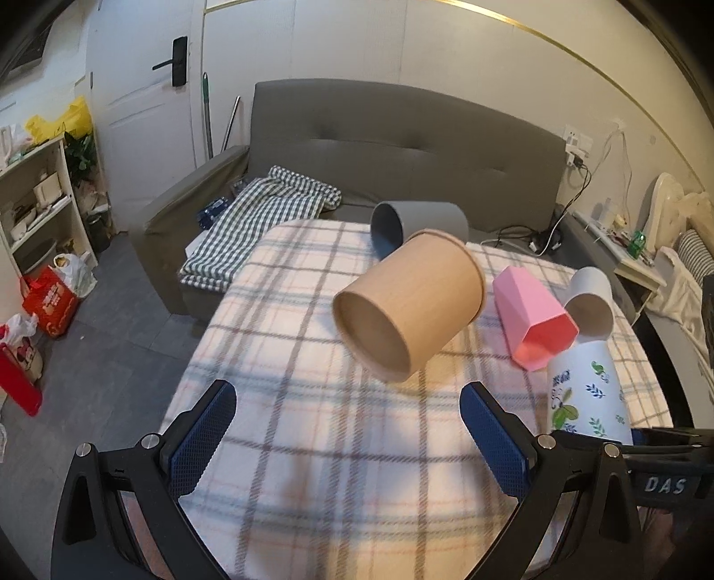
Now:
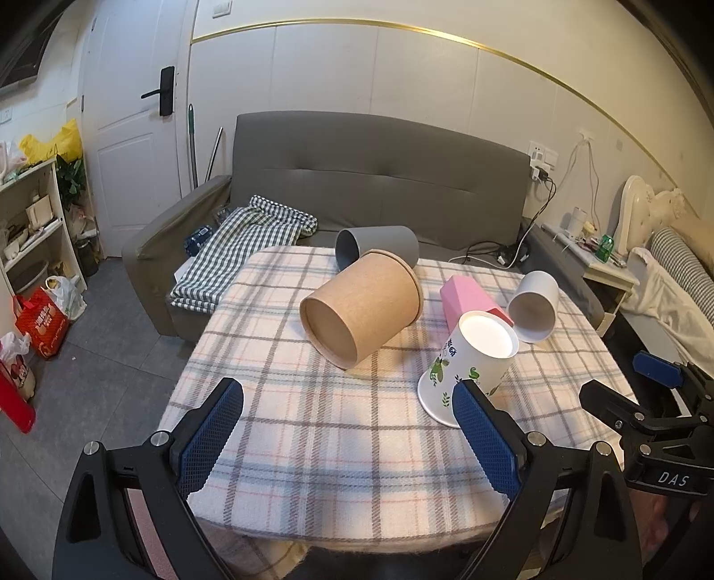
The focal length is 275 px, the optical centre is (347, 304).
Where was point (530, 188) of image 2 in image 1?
[564, 173]
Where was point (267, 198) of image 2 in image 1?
[288, 169]
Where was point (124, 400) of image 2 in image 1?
[132, 381]
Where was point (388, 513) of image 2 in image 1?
[433, 563]
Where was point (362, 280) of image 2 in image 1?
[418, 270]
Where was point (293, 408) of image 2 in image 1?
[322, 434]
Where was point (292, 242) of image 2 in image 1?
[315, 216]
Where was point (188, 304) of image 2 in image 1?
[199, 282]
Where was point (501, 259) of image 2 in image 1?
[533, 245]
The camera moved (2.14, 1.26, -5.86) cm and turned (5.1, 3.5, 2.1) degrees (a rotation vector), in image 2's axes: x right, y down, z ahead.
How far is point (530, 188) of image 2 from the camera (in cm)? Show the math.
Same point in image 1: (564, 173)
Lens distortion: too large to triangulate
Depth by eye ≈ 94.0 cm
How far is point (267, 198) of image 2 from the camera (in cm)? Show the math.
Same point in image 1: (288, 169)
Lens distortion: too large to triangulate
Depth by eye ≈ 94.3 cm
